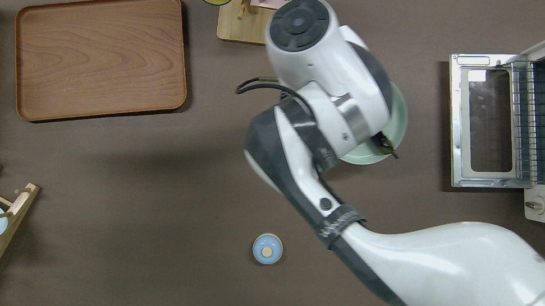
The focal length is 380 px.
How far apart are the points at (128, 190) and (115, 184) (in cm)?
3.0
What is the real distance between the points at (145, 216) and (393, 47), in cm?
66.9
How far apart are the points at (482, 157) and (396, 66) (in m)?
0.275
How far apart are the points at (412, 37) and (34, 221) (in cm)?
93.0
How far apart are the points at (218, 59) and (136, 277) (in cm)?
50.7
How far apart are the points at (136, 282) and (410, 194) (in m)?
0.619
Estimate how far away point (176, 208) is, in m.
0.839
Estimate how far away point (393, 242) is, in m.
0.360
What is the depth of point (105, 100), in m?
0.848
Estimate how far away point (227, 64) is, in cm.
87.1
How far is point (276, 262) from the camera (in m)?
0.818
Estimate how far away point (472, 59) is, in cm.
83.6
